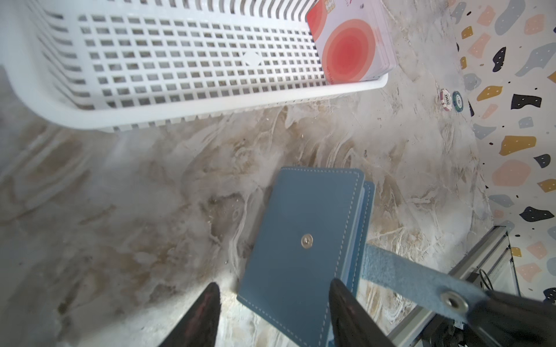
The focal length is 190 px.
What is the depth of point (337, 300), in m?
0.081
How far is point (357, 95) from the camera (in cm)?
24.5
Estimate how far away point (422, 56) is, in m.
0.342
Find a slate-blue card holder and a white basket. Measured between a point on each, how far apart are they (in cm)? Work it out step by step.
Slate-blue card holder: pixel (321, 200), depth ≈ 13.6 cm
White basket: pixel (111, 65), depth ≈ 12.5 cm
Gap across the image ≈ 16.0 cm
Depth gap = 13.6 − 12.5 = 1.1 cm
Total distance = √(gap across the image² + depth gap²) = √(16.0² + 1.1²) = 16.0 cm
